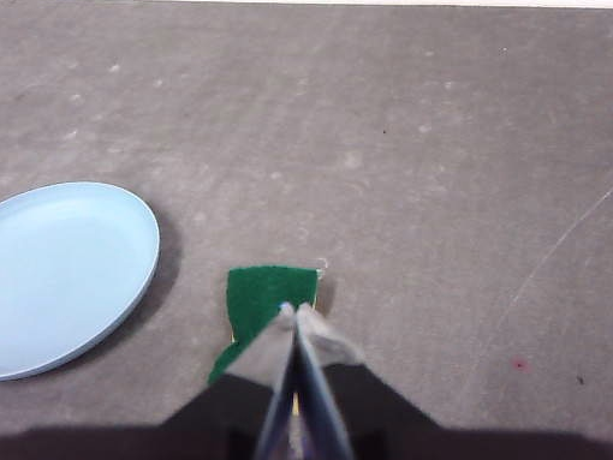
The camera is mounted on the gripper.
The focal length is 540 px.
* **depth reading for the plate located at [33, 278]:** 17.9 inches
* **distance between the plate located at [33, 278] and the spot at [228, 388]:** 16.7 inches
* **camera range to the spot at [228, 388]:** 3.6 inches
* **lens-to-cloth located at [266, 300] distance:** 15.1 inches
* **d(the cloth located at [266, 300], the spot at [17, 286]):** 8.7 inches
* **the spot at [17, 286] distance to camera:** 17.7 inches
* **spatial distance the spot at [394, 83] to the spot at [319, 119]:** 4.2 inches
